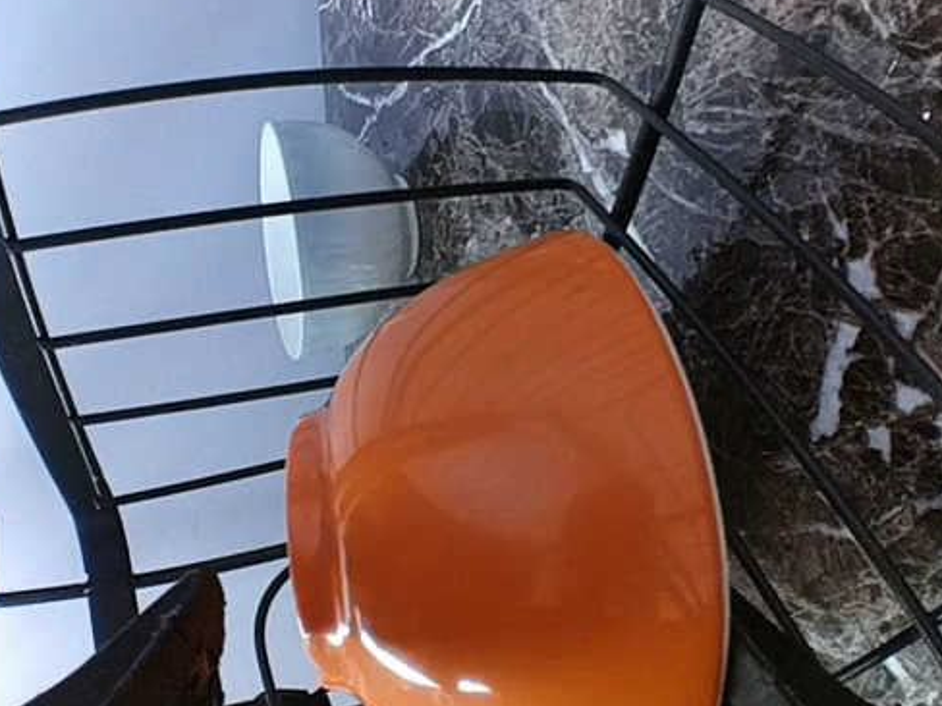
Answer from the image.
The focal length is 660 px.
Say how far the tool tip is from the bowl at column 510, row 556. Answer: The Euclidean distance from the gripper fingertips to the bowl at column 510, row 556 is 0.028 m.
